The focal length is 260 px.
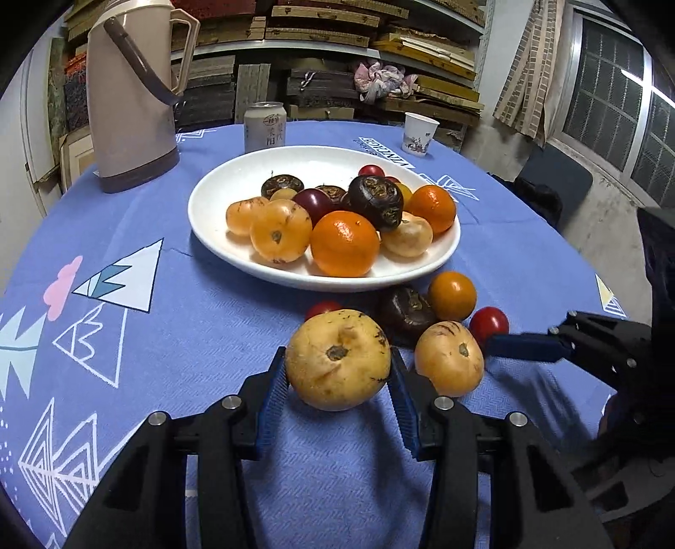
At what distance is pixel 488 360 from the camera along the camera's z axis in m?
0.164

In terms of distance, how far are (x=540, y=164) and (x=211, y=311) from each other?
1.584m

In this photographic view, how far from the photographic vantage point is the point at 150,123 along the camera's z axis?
24.8cm

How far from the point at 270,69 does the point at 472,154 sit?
1.416 m

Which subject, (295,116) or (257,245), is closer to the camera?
(257,245)

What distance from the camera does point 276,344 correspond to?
0.155 meters

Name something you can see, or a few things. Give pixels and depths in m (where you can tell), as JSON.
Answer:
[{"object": "yellow fruit", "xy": [338, 359], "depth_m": 0.098}, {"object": "paper cup", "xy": [420, 133], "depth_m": 0.436}, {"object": "drink can", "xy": [265, 127], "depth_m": 0.310}, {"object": "tan thermos", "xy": [131, 85]}, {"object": "white plate", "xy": [220, 237]}]

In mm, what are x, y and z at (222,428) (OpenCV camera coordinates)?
(-35, 42, 63)

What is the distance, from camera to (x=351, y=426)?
126 millimetres

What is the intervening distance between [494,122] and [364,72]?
35.54 inches

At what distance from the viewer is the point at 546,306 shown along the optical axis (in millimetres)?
213

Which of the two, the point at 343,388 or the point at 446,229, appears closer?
the point at 343,388

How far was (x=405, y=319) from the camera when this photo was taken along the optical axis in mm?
154

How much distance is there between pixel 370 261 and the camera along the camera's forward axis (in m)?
0.174

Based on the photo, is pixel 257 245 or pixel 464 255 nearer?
pixel 257 245

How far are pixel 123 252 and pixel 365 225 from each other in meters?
0.232

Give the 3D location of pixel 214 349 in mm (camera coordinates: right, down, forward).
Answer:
(-77, 38, 145)

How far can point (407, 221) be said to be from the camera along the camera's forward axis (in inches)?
7.96
